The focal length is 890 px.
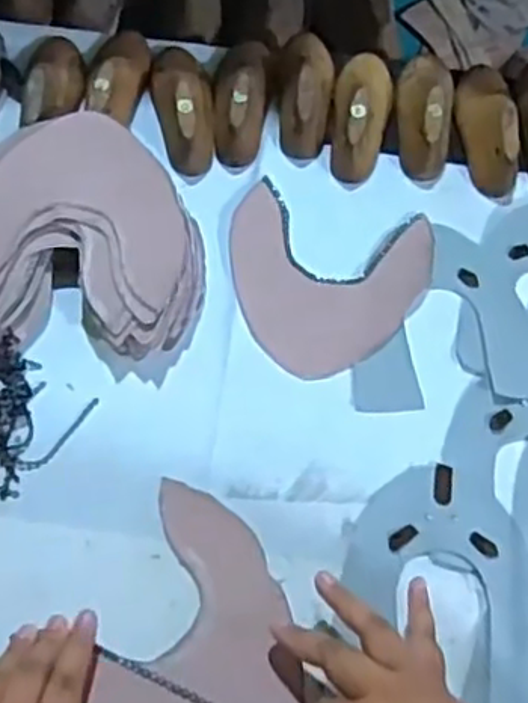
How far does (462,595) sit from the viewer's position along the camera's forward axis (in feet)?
2.020

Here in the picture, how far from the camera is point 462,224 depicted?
2.466ft

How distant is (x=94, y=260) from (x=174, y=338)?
84 mm

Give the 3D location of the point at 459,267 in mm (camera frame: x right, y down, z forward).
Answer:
(161, -70, 731)

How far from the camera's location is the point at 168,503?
632 millimetres

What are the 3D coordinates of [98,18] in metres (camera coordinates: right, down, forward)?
(-0.174, -0.349, 0.905)

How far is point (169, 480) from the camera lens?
0.638 m

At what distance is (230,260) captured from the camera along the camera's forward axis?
72.2 centimetres

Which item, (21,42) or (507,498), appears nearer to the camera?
(507,498)

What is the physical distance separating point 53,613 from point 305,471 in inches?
7.74

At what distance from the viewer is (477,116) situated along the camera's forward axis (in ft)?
2.508

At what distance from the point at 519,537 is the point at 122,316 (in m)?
0.322

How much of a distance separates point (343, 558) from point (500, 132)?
0.378 meters

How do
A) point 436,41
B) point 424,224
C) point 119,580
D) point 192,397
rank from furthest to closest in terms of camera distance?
1. point 436,41
2. point 424,224
3. point 192,397
4. point 119,580

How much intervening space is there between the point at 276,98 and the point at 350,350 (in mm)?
258

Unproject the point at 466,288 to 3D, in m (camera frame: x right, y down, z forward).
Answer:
(0.165, -0.052, 0.723)

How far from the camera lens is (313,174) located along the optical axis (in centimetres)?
76.8

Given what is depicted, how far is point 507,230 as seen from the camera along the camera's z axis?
0.751 meters

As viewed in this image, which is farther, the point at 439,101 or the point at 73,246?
the point at 439,101

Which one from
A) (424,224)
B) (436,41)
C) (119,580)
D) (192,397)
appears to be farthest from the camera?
(436,41)

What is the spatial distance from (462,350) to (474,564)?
16.6 centimetres

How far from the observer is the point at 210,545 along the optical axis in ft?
2.033
